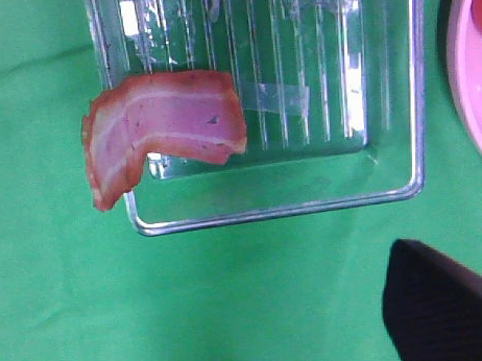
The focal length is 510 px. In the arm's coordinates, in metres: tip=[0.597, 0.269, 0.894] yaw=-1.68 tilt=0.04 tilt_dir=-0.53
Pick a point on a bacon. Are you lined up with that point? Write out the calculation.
Bacon: pixel (184, 114)
Going straight down, the gripper lands at: (169, 111)
Error right in the image ≈ 0.007 m
Error up in the image ≈ -0.001 m
Image right, in the arm's axes = (cos(yaw), sin(yaw)) = (cos(-1.68), sin(-1.68)) = (-0.109, -0.994)
Image up, in the arm's axes = (-sin(yaw), cos(yaw)) = (0.994, -0.109)
Move = error right * image right + error up * image up = 0.007 * (-0.109, -0.994) + (-0.001) * (0.994, -0.109) = (-0.002, -0.007) m
New position = tip + move = (0.597, 0.269) + (-0.002, -0.007) = (0.595, 0.262) m
Distance to move = sqrt((-0.002)^2 + (-0.007)^2) = 0.007 m
Lined up (within 0.02 m)? 0.007 < 0.02, so yes
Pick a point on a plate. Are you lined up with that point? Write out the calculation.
Plate: pixel (480, 68)
Going straight down, the gripper lands at: (169, 111)
Error right in the image ≈ 0.151 m
Error up in the image ≈ 0.027 m
Image right, in the arm's axes = (cos(yaw), sin(yaw)) = (cos(-1.68), sin(-1.68)) = (-0.109, -0.994)
Image up, in the arm's axes = (-sin(yaw), cos(yaw)) = (0.994, -0.109)
Move = error right * image right + error up * image up = 0.151 * (-0.109, -0.994) + 0.027 * (0.994, -0.109) = (0.010, -0.153) m
New position = tip + move = (0.597, 0.269) + (0.010, -0.153) = (0.607, 0.116) m
Distance to move = sqrt(0.010^2 + (-0.153)^2) = 0.153 m
Lined up (within 0.02 m)? 0.153 >= 0.02, so no
